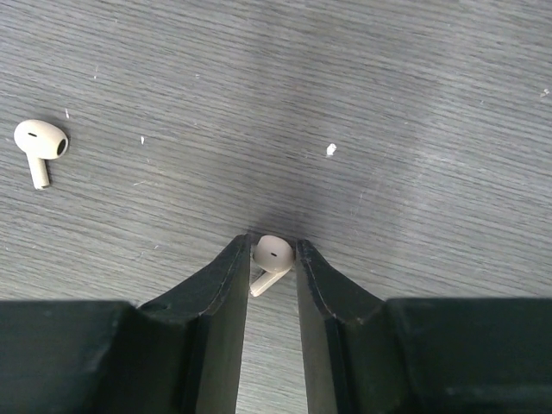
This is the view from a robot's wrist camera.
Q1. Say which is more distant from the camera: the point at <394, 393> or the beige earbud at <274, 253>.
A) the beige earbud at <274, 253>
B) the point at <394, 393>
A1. A

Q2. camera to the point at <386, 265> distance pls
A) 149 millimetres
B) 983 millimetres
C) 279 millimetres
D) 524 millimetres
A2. A

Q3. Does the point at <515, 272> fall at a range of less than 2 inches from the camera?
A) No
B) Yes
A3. A

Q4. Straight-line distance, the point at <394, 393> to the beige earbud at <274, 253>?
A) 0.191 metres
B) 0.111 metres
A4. B

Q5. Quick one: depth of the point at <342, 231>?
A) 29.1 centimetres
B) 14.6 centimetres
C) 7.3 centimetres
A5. B

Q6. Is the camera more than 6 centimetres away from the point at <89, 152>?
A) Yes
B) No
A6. A

